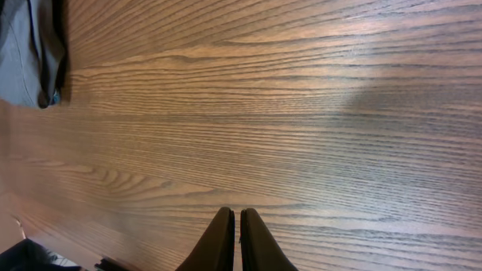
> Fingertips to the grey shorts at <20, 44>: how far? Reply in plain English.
15.2 inches.
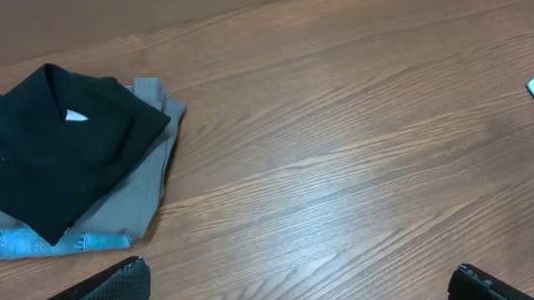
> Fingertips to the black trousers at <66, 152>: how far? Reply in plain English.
17.0 inches.
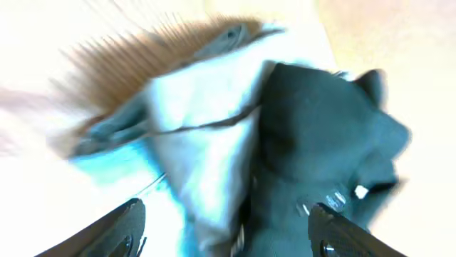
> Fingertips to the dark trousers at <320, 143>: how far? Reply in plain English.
3.4 inches.
